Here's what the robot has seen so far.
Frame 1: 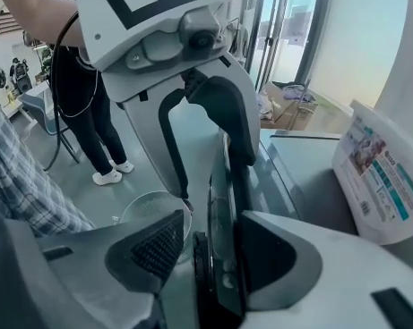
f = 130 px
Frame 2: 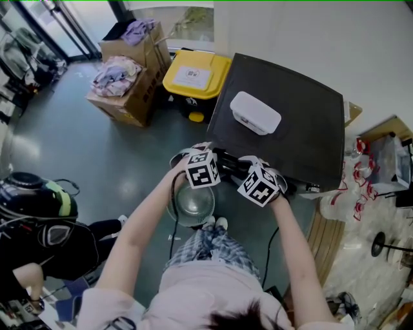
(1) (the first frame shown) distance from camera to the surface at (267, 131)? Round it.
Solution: 8 inches
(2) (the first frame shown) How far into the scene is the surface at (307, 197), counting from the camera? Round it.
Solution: 5 inches
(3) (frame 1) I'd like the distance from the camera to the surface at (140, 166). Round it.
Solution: 47 inches
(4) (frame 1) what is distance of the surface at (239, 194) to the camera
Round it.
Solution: 5 inches
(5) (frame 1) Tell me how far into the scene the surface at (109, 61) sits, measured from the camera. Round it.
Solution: 3 inches
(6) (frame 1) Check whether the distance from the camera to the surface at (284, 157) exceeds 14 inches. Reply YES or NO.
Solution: NO
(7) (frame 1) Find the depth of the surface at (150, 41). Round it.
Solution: 3 inches
